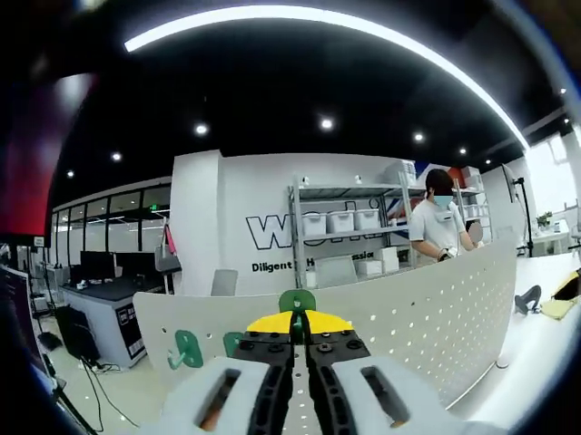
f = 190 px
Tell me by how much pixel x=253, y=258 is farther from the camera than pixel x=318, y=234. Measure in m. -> ~0.4 m.
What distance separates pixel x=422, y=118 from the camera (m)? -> ~2.4 m.
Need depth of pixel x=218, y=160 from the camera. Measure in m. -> ~2.4 m.
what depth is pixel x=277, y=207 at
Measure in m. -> ~2.7 m.
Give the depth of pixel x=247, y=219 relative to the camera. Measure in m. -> ~2.6 m.
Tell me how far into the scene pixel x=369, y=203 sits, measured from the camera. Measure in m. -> ~2.9 m.
